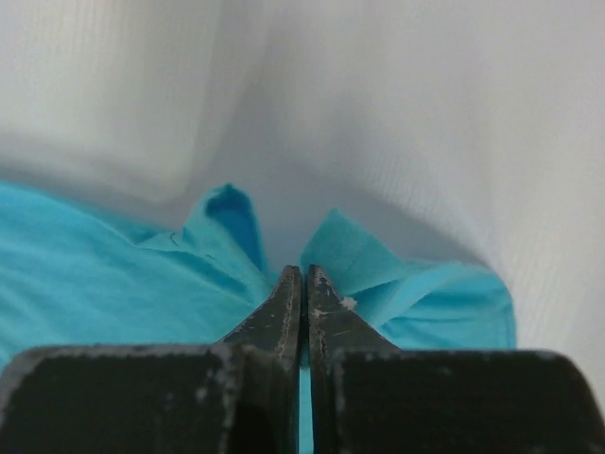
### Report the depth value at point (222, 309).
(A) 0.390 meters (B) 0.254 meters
B

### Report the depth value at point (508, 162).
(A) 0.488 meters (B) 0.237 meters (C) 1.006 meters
B

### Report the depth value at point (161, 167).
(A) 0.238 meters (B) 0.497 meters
A

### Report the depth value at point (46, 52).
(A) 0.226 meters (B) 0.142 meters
A

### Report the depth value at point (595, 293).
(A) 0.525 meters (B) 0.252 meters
B

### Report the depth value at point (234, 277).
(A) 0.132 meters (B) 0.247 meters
B

